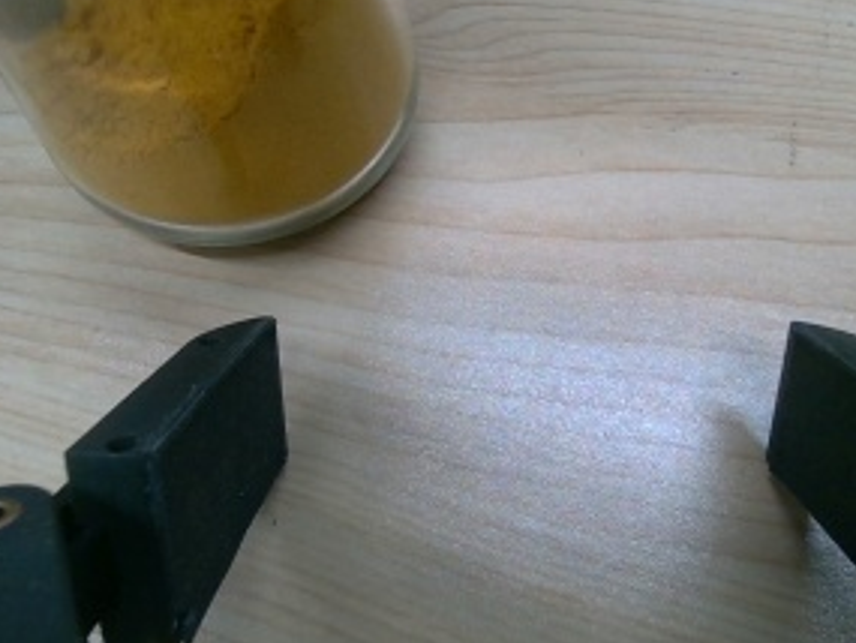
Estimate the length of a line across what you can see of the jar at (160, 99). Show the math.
Physical size ≈ 8.2 cm
Endpoints: (16, 99), (412, 99)
Size in pixels = 412 - 16 = 396 px
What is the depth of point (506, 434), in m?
0.14
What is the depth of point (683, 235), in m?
0.15
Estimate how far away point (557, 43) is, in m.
0.18
